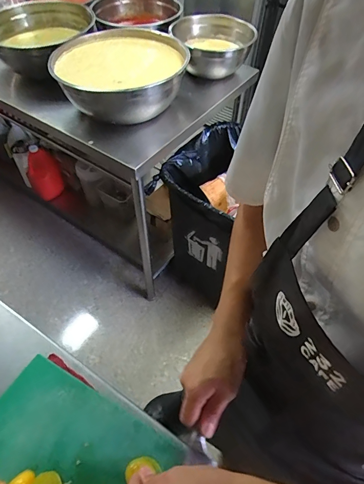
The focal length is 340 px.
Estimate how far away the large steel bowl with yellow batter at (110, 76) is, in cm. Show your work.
Endpoints: (47, 66), (187, 66)
Real size ≈ 43.3 cm
Size in pixels = 187 - 47 = 140 px
Distance from the camera = focal length * real size / size in pixels = 340 * 43.3 / 140 = 105.2 cm
